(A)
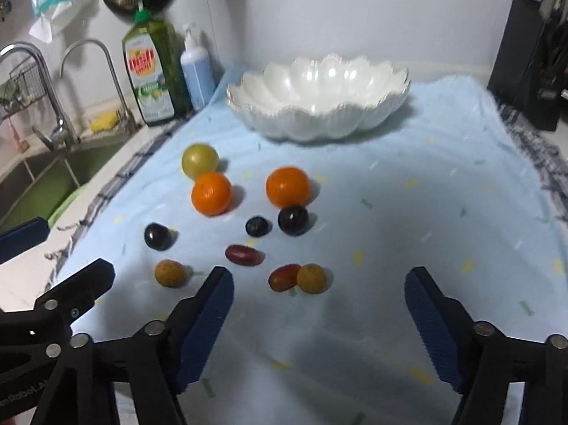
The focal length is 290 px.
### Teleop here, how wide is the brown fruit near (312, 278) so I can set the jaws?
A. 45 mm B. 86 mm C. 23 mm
C

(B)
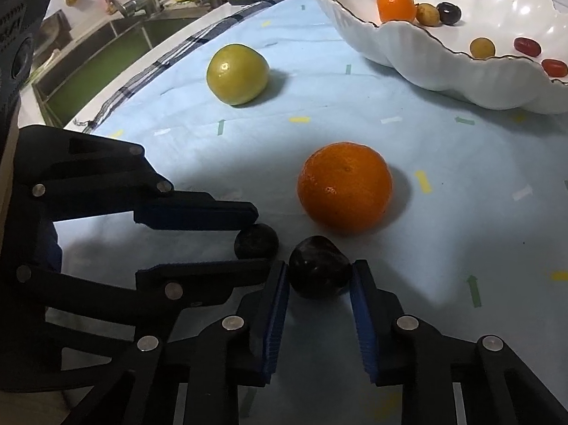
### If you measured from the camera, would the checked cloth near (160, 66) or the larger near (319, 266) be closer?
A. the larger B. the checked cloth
A

